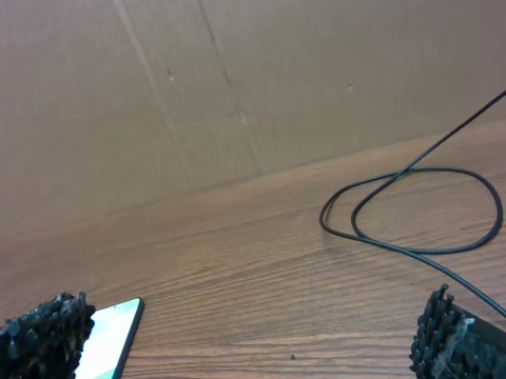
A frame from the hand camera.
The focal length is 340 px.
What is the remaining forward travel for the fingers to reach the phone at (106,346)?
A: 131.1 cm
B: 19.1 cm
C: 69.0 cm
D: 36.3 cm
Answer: B
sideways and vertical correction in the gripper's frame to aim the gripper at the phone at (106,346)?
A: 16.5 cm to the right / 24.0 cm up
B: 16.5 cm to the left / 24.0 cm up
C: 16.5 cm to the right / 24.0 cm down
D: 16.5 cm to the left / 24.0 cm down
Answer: D
